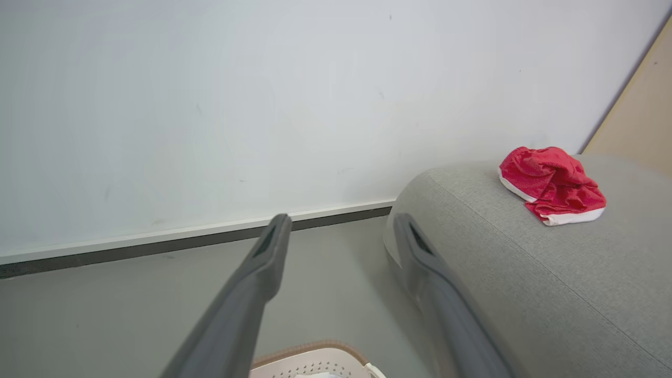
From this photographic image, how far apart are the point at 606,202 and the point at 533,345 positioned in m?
0.33

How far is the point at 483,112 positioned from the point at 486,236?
61.1 cm

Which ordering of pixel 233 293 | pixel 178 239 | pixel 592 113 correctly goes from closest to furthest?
pixel 233 293 → pixel 178 239 → pixel 592 113

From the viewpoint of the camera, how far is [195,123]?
1.737ft

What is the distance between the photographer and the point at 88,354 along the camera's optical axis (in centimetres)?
44.7

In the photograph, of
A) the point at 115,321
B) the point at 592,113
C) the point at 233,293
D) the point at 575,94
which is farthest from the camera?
the point at 592,113

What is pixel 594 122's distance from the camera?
1196 mm

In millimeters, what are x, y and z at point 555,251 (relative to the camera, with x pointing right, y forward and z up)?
(330, 379, -77)

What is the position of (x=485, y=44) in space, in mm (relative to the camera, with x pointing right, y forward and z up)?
(420, 709, 446)

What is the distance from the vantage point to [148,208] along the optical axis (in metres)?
0.59

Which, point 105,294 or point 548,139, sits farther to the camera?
point 548,139

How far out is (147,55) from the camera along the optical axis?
43.4 centimetres

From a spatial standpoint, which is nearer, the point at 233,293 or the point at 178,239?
the point at 233,293

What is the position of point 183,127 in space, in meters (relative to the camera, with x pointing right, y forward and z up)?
(-0.320, 0.524, 0.153)

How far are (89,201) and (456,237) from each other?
29.68 inches

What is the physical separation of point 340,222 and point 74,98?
70.3 centimetres

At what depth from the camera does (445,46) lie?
66.4cm

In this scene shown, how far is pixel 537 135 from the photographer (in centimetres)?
108.2

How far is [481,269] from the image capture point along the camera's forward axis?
42.9 cm

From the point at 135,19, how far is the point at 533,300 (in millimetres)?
766

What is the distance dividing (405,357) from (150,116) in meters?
0.72

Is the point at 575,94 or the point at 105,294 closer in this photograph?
the point at 105,294

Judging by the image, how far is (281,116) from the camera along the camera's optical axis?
0.60 m
